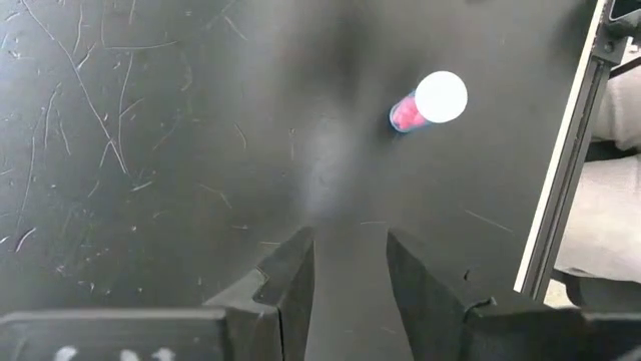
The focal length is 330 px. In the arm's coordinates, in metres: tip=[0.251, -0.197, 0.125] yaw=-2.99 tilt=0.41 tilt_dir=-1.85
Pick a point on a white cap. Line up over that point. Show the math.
White cap: pixel (442, 90)
Where the gripper would land: (308, 214)
Gap right in the image ≈ 0.064 m
Gap up in the image ≈ 0.070 m
Image right, in the arm's axes = (cos(yaw), sin(yaw)) = (cos(-2.99), sin(-2.99)) = (-0.989, -0.151)
Image up, in the arm's axes = (-sin(yaw), cos(yaw)) = (0.151, -0.989)
Move = gap right · image right + gap up · image up = 0.064 · (-0.989, -0.151) + 0.070 · (0.151, -0.989) = (-0.053, -0.079) m
New position = tip + move = (0.251, -0.197) + (-0.053, -0.079) = (0.198, -0.276) m
Distance to move = √((-0.053)² + (-0.079)²) = 0.095 m
Lined up before moving (within 0.02 m)? 0.095 ≥ 0.02, so no
